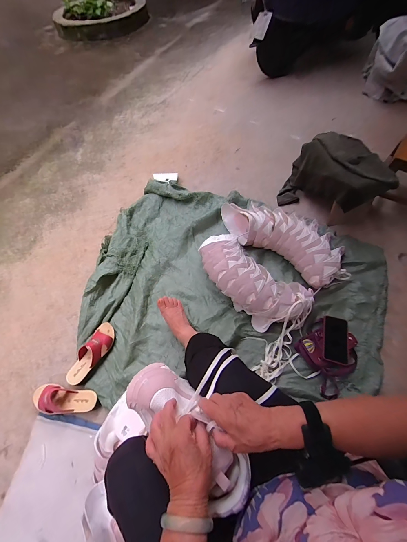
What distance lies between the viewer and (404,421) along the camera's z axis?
289 mm

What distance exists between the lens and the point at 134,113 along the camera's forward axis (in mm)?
1843

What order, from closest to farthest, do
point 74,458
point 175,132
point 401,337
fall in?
1. point 74,458
2. point 401,337
3. point 175,132

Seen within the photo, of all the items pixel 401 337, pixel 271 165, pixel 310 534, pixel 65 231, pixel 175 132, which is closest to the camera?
pixel 310 534

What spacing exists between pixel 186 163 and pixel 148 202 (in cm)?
43.8

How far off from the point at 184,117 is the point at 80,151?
0.798m

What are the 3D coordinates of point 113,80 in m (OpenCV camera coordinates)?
(-0.789, -1.670, 2.086)

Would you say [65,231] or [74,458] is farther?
[65,231]

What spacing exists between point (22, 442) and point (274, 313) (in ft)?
3.072

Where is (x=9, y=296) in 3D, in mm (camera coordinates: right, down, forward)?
(-869, 116, 1067)

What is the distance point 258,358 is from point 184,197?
864 millimetres

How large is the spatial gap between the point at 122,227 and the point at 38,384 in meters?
0.718

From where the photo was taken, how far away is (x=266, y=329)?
2.822ft

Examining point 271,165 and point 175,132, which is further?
point 175,132

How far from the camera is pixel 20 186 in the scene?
1.477m

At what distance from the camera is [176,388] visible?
45.3 centimetres

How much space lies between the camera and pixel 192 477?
31.7 centimetres

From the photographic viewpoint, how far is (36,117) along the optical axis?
189.9 cm

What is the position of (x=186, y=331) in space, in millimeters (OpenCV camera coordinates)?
(-57, 206, 813)

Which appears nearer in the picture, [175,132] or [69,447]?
[69,447]

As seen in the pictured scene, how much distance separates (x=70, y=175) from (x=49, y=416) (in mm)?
1364

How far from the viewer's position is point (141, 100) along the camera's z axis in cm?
193.8

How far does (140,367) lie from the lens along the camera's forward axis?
0.852 m
